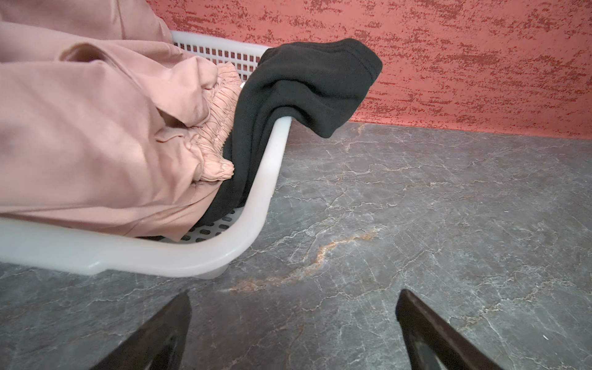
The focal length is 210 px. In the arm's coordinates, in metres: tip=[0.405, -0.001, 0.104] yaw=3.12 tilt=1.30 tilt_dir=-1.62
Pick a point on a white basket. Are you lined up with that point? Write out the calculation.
White basket: at (83, 252)
Going straight down, the gripper lands at: (277, 355)
Offset right in the picture: about -0.090 m
Offset up in the picture: about 0.012 m
Picture right, in the arm's axes = (cos(yaw), sin(yaw)) = (cos(3.12), sin(3.12)) = (-1.000, 0.022)
Picture up, in the arm's axes = (-sin(yaw), cos(yaw)) = (-0.022, -1.000)
Move = offset right * picture right + offset up * picture up = -0.090 * (-1.000, 0.022) + 0.012 * (-0.022, -1.000) = (0.090, -0.014) m
Goal = tip + move = (0.405, -0.001) + (0.090, -0.014) = (0.495, -0.015) m
Distance to move = sqrt(0.090^2 + (-0.014)^2) = 0.091 m
Lined up (within 0.02 m)? 0.091 >= 0.02, so no
